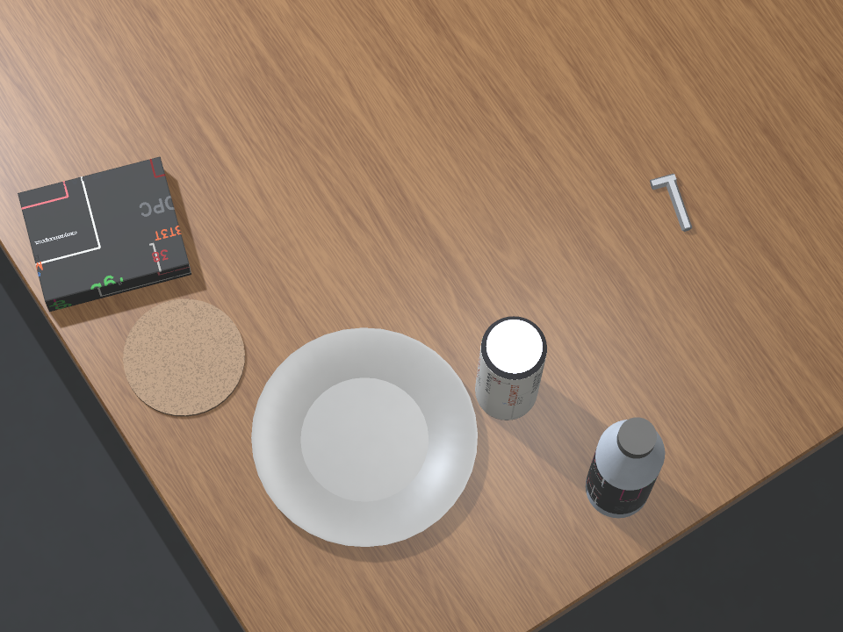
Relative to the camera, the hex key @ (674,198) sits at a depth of 2.17m.
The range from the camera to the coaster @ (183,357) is 2.12m.
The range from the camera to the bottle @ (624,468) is 1.96m.
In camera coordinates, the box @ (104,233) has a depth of 2.12m.
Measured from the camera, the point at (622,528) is 2.09m away.
